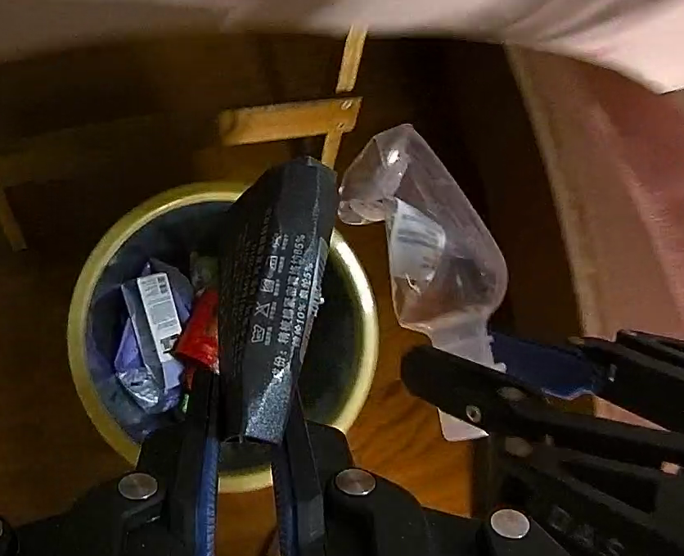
**What's the depth to the bottle at pixel <429, 244>?**
Approximately 21.9cm.

**What depth would a depth sensor at the camera report for the dark wrapper at pixel <273, 292>?**
Approximately 11.2cm.

**Could you estimate how far the spot at <324, 211> is from the camera?**
Around 12.2cm.

**Nearer to camera: the spot at <202, 165>, or the spot at <301, 440>?**
Pretty sure it's the spot at <301, 440>.

**Can you tell if the spot at <259, 402> is closer to the camera than the spot at <395, 422>? Reply YES or NO.**
YES

